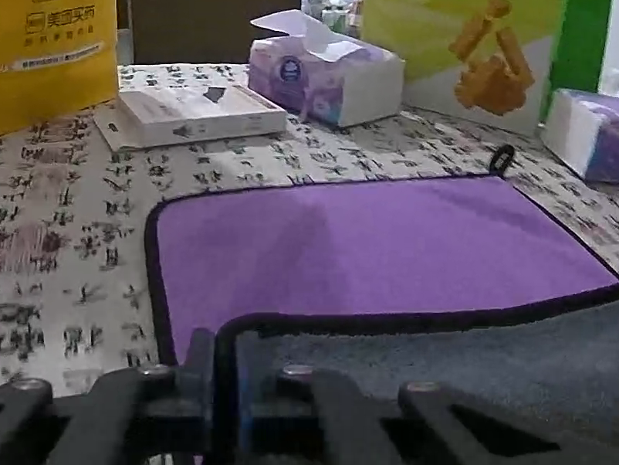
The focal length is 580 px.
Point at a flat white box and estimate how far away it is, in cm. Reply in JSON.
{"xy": [199, 117], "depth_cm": 47.6}
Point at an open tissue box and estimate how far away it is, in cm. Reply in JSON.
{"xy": [326, 70], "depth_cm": 51.1}
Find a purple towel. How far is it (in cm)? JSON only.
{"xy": [369, 236], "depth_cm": 34.4}
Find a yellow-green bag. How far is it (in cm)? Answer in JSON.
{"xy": [461, 35], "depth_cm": 54.2}
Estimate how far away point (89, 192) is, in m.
0.395
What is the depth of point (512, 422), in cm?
7.6
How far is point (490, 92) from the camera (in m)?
0.550
